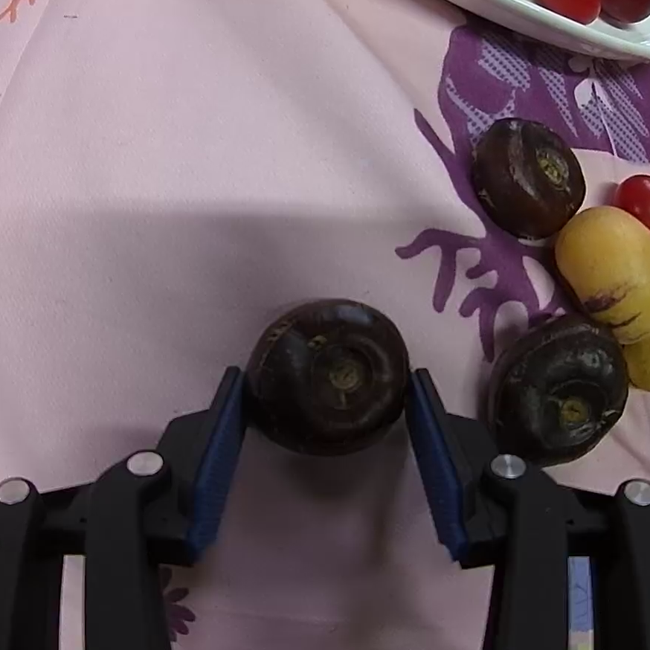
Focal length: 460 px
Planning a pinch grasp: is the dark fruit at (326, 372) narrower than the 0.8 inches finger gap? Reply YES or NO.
NO
